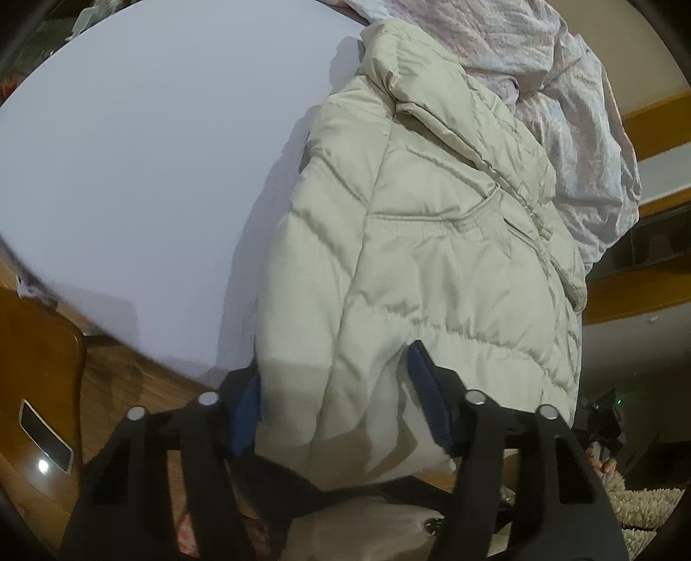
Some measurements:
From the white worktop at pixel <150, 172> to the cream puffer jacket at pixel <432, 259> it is 170 millimeters.
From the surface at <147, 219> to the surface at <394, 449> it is 171 millimeters.
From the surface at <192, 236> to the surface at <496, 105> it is 320 millimeters.
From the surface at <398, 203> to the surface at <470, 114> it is 145 millimeters.
